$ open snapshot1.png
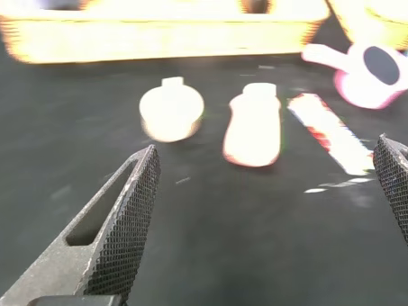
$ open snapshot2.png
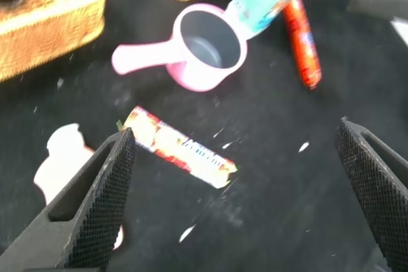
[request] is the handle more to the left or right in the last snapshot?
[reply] left
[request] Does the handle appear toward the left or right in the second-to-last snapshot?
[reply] right
